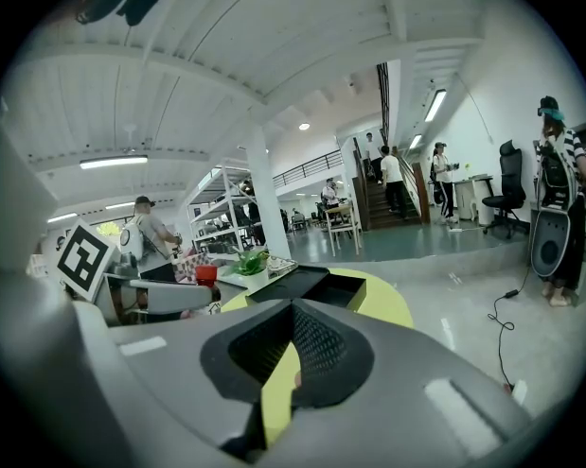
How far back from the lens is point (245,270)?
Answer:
about 19.8 inches
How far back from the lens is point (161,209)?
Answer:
about 170.1 inches
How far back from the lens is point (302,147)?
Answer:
about 270.4 inches
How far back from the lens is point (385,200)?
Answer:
about 133.3 inches
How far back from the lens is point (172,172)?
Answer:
about 115.2 inches
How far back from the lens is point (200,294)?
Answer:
about 5.3 inches
